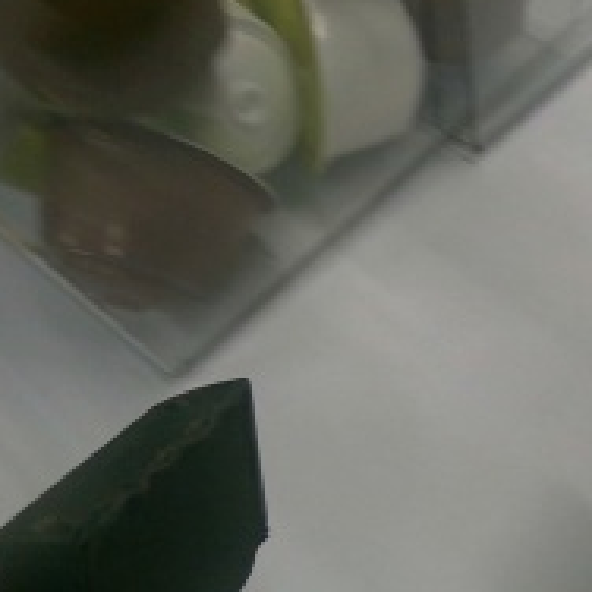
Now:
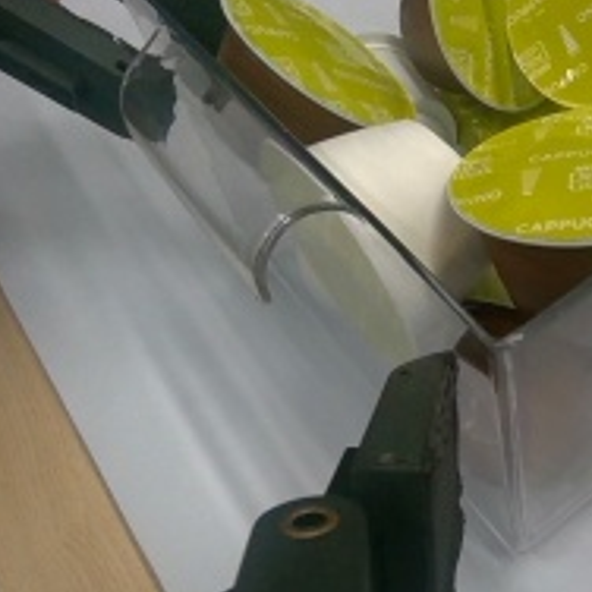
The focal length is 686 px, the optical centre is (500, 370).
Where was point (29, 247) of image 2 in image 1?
out of view
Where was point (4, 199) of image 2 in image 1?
out of view
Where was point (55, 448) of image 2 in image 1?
out of view
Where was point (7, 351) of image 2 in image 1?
out of view
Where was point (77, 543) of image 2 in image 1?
out of view
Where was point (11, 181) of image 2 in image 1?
out of view
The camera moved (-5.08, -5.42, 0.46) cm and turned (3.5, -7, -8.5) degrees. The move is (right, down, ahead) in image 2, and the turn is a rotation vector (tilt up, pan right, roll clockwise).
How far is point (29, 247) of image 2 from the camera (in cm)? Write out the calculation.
Same point in image 1: out of view, so can't triangulate
Estimated depth ~ 25.1 cm
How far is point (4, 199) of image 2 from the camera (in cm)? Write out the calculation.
Same point in image 1: out of view, so can't triangulate
Estimated depth ~ 26.7 cm
